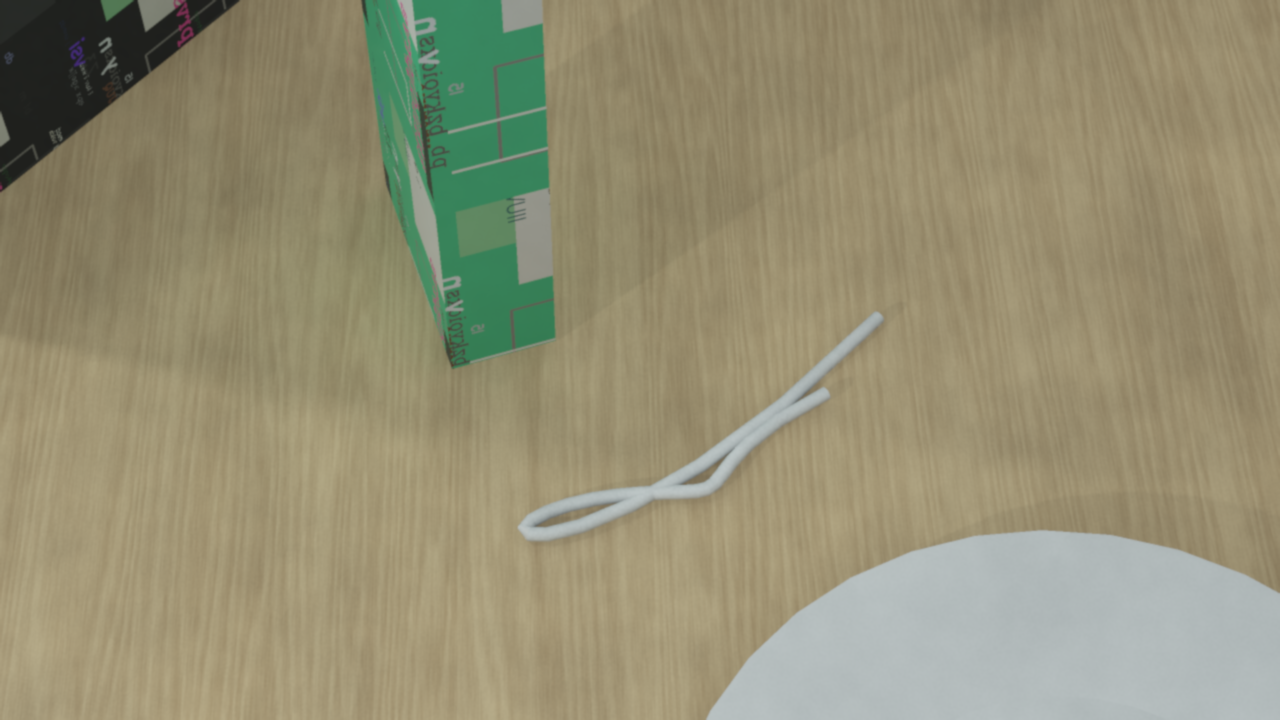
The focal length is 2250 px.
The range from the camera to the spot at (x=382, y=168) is 81 cm.
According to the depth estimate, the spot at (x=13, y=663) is 69 cm from the camera.
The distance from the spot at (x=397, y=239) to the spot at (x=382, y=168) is 3 cm.
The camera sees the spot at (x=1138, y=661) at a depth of 69 cm.
